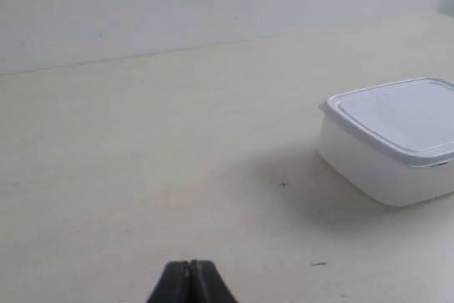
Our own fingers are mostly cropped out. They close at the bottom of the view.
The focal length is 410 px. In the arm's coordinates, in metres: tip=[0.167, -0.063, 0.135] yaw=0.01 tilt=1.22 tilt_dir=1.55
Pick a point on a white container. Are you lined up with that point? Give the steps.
White container: at (395, 138)
Spot straight below the gripper: below the image
Error right in the image ≈ 0.200 m
Error up in the image ≈ 0.245 m
Image right, in the arm's axes = (cos(yaw), sin(yaw)) = (cos(0.01), sin(0.01)) = (1.000, 0.010)
Image up, in the arm's axes = (-sin(yaw), cos(yaw)) = (-0.010, 1.000)
Move = error right · image right + error up · image up = 0.200 · (1.000, 0.010) + 0.245 · (-0.010, 1.000) = (0.198, 0.247) m
Target = tip + move = (0.167, -0.063) + (0.198, 0.247) = (0.365, 0.184) m
Distance to move = √(0.198² + 0.247²) = 0.317 m
Lined up (within 0.02 m)? 0.317 ≥ 0.02, so no
